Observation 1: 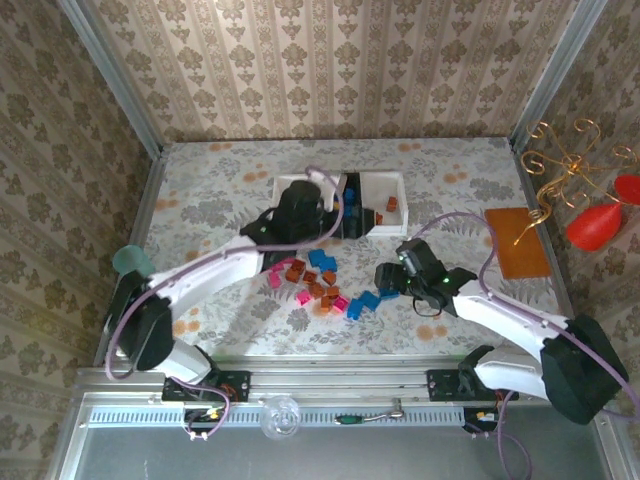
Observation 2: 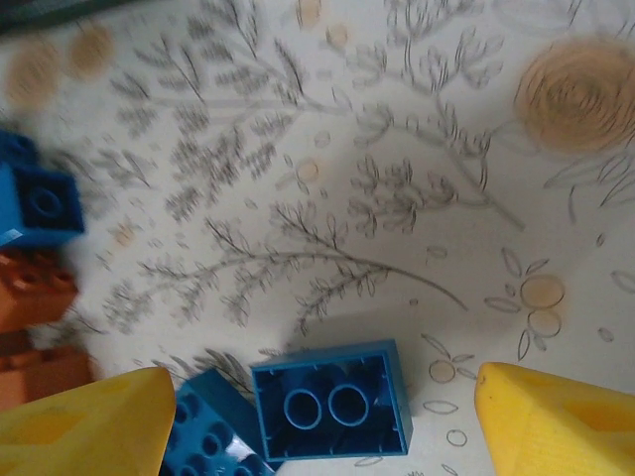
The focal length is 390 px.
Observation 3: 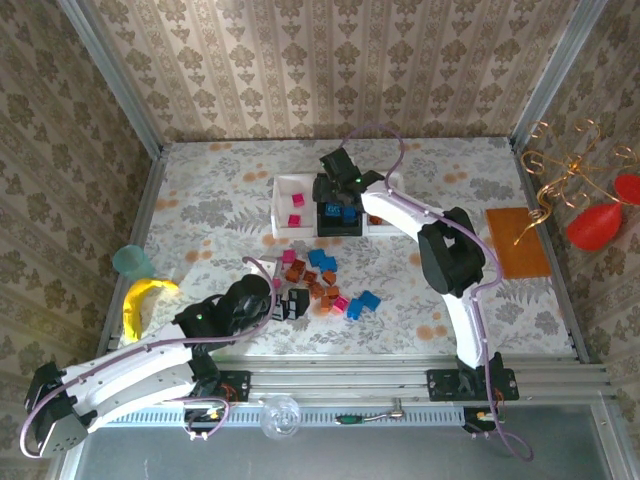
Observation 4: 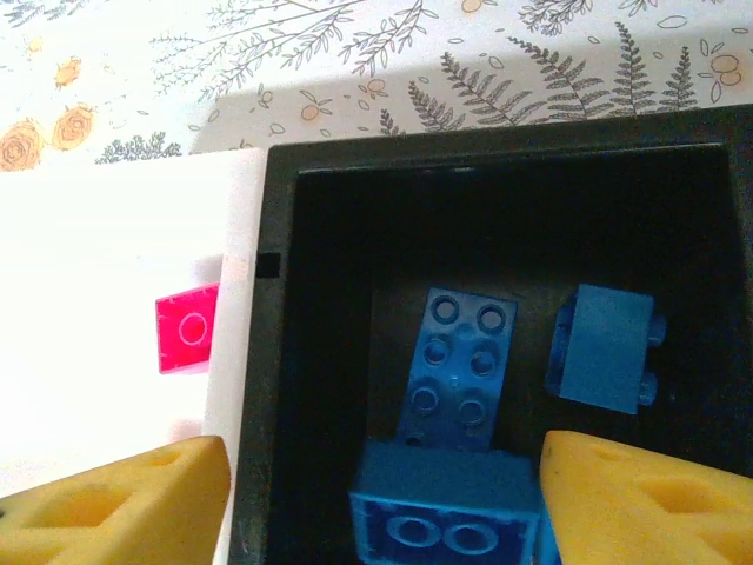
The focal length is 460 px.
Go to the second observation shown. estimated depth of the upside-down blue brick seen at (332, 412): 122 mm
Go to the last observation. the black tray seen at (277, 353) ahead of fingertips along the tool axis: 27 mm
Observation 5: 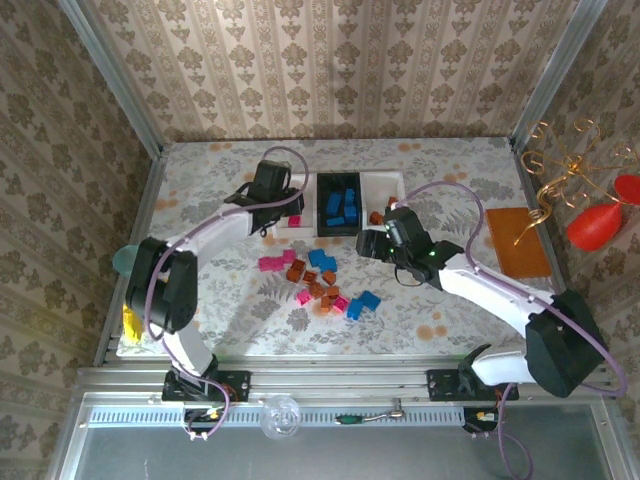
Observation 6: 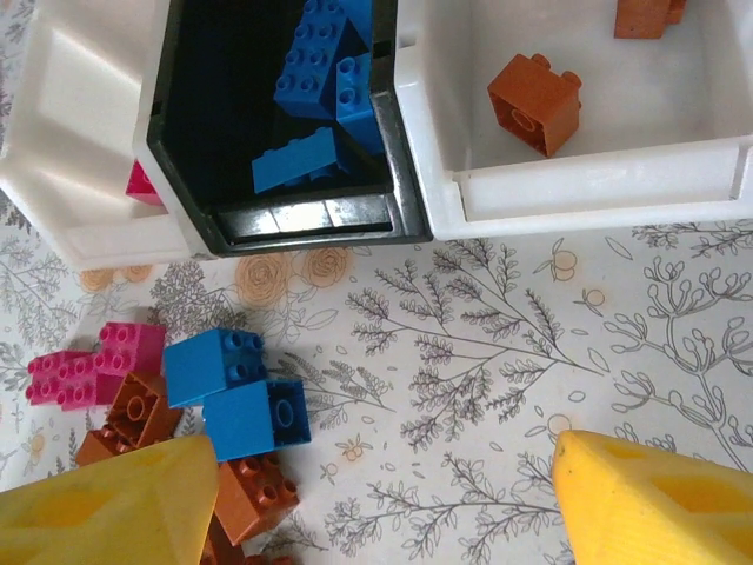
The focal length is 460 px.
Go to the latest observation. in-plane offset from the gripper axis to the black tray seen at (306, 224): Left: 34 mm, up: 6 mm
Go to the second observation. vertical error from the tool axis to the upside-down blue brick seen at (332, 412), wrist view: Down: 30 mm
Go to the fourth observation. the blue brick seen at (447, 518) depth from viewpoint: 118 mm
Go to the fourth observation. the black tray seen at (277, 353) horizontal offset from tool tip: Left: 27 mm
